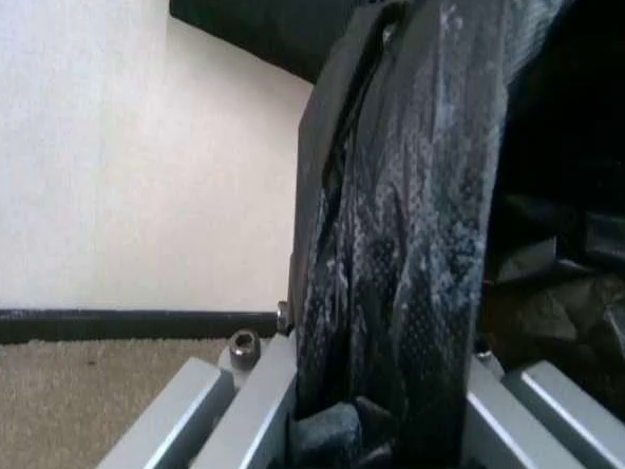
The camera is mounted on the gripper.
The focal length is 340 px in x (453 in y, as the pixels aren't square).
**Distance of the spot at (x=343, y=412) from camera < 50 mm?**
no

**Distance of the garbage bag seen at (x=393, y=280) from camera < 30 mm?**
no

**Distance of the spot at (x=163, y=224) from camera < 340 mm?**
no

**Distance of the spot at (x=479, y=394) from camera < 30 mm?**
no

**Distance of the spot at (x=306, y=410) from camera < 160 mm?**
yes

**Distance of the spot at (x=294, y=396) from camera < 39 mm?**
no

